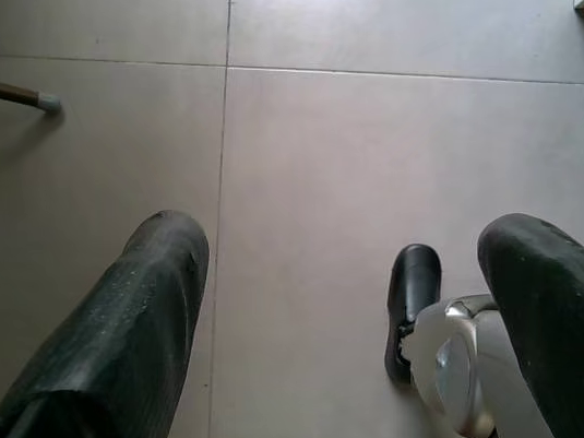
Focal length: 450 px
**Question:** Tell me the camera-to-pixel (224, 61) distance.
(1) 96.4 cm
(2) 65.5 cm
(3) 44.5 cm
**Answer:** (2)

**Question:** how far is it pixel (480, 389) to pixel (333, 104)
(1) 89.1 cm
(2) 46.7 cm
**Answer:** (2)

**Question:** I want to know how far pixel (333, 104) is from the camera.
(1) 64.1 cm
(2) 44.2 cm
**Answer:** (1)

